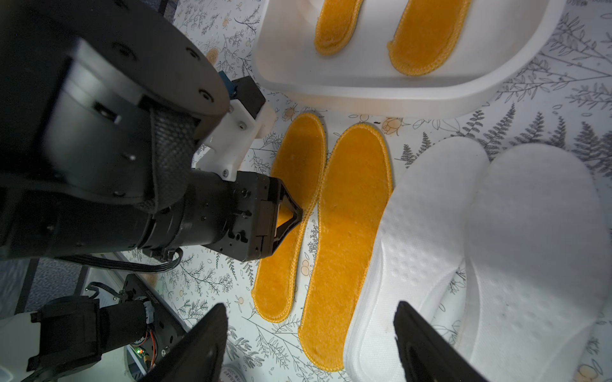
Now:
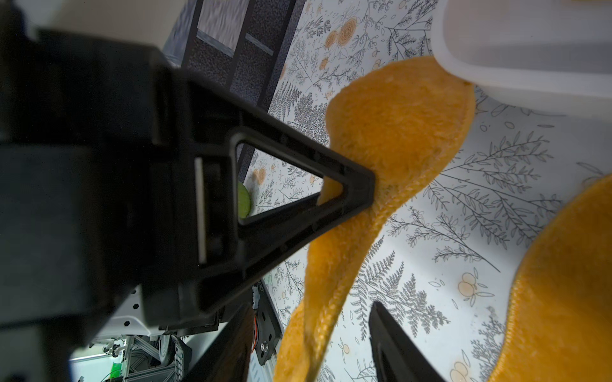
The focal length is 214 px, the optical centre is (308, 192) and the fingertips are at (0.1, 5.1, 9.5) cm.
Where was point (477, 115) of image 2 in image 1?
[293, 113]
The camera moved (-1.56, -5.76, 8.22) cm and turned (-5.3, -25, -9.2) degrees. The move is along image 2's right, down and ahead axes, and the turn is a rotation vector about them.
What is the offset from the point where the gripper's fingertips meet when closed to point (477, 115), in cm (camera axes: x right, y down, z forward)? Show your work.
Match in image 1: (293, 113)
Lens distortion: small
Without the rotation = (293, 113) rotated by (5.3, 25, 9.2) degrees = (408, 88)
Parallax in x = 408 - 477 = -69 px
Pixels from centre = 408 - 308 = 100 px
Depth = (focal length * move right - pixels from centre * move ahead) / parallax = (214 * (-1.56) - 100 * 8.22) / (-69) = (-333.84 - 822) / (-69) = -1155.84 / (-69) = 16.8 cm
Right of the camera ~ 13.2 cm
Down from the camera ~ -5.7 cm
Offset = (right, down, depth) - fingertips = (13.2, -5.7, 16.8) - (0.1, 5.1, 9.5) = (13.1, -10.8, 7.3) cm
Between the fingers? no
